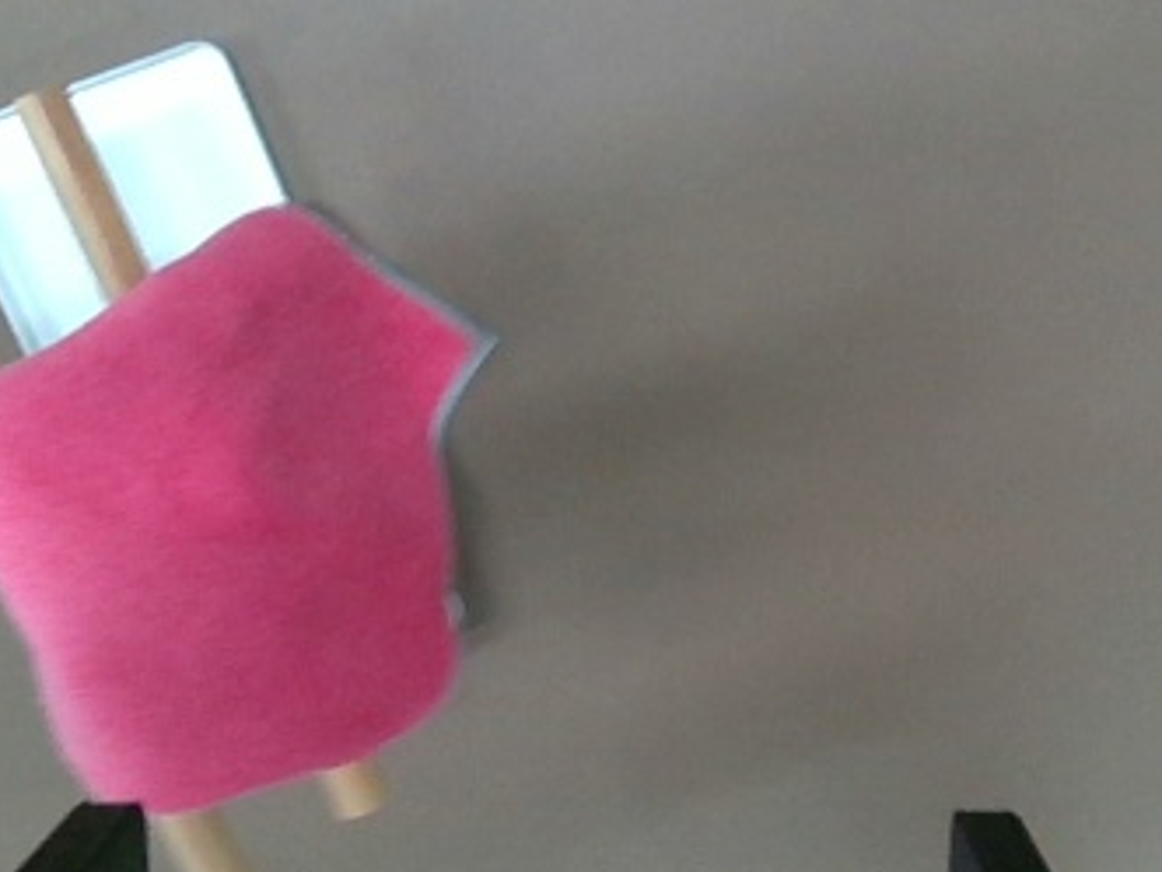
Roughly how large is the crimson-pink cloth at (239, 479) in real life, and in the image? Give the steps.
Physical size ≈ 15.9 cm
Edge pixels: (142, 284), (374, 748)
Size in pixels = √((374 - 142)² + (748 - 284)²) = 519 px
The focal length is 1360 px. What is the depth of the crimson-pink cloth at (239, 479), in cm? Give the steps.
Distance = focal length · physical size / size in pixels = 1360 · 15.9 / 519 = 41.7 cm
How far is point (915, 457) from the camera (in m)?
0.522
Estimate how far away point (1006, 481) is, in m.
0.528
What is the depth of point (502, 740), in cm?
53.8
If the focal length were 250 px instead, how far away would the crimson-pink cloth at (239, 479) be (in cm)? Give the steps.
Distance = focal length · physical size / size in pixels = 250 · 15.9 / 519 = 7.7 cm
